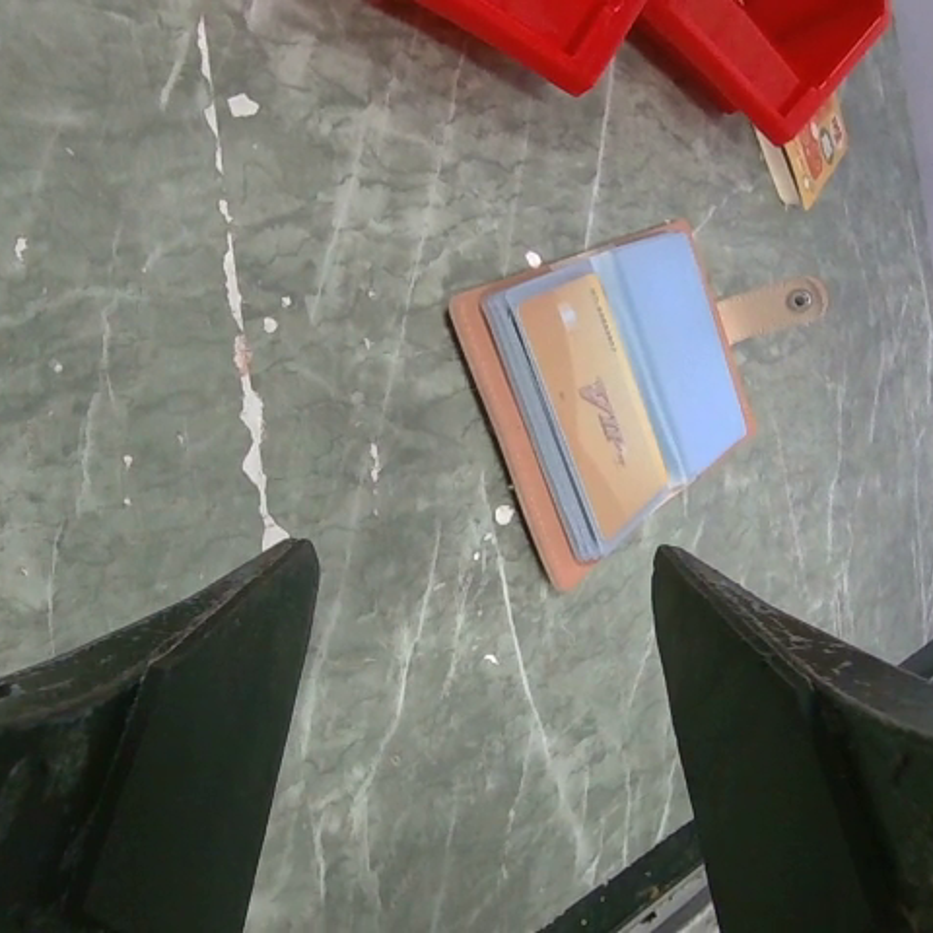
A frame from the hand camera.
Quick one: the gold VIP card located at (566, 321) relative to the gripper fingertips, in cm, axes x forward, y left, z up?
(11.2, -2.5, 7.0)
